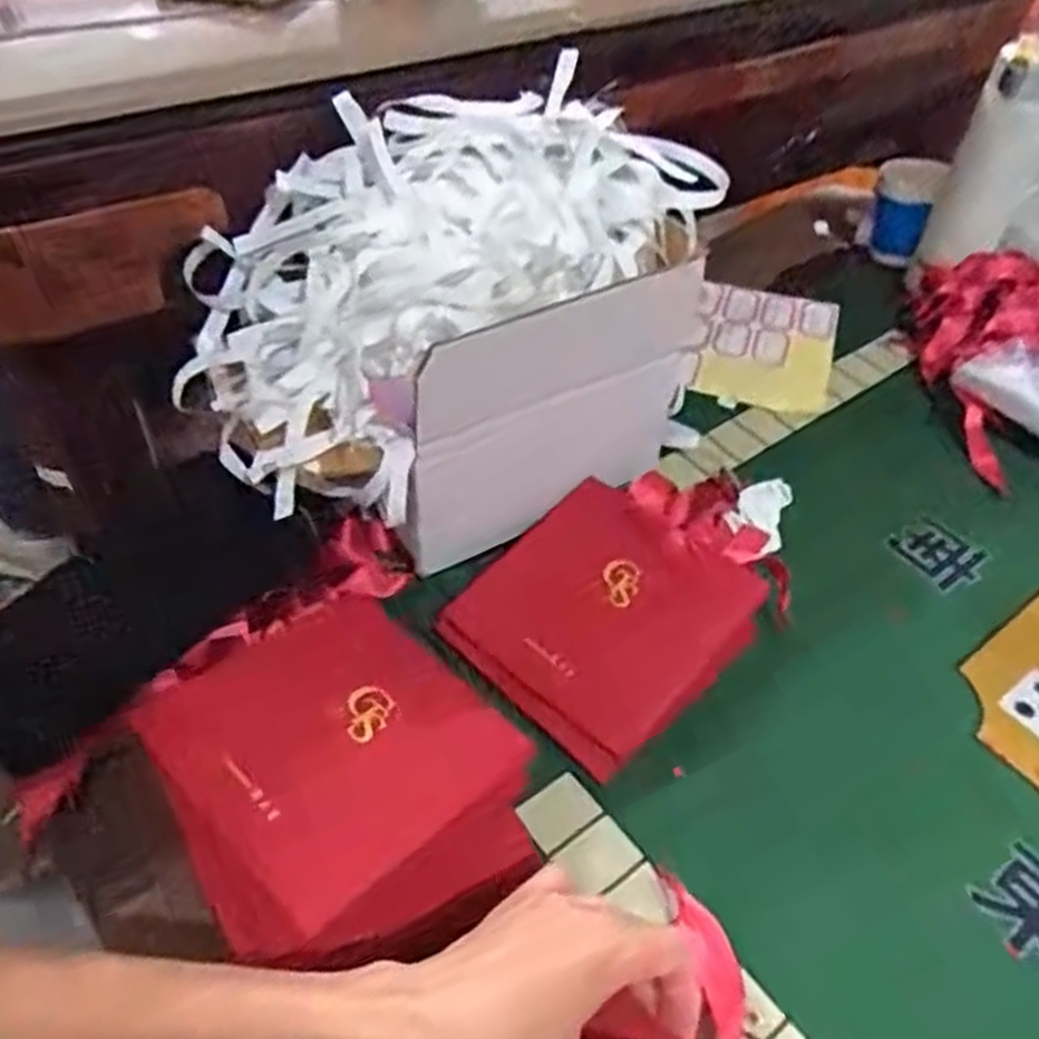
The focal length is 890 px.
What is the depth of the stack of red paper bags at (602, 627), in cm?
55.4
